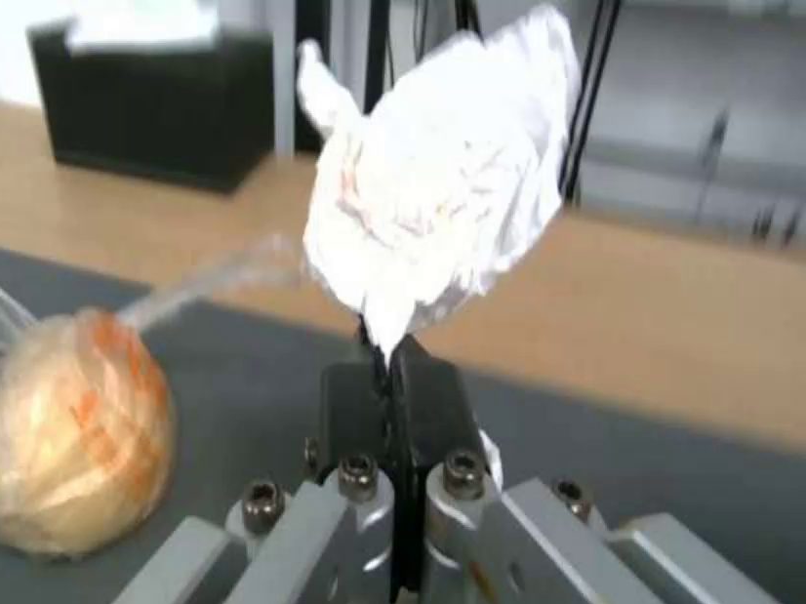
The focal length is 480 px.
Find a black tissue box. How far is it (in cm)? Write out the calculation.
Pixel: (180, 115)
Opposite edges: (43, 100), (272, 115)
Size in pixels = √((272 − 43)² + (115 − 100)²) = 229 px
Physical size ≈ 22.9 cm
Depth = focal length × physical size / size in pixels = 480 × 22.9 / 229 = 48.0 cm
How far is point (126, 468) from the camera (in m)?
0.195
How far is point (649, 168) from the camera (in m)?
2.488
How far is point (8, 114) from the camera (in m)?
0.582
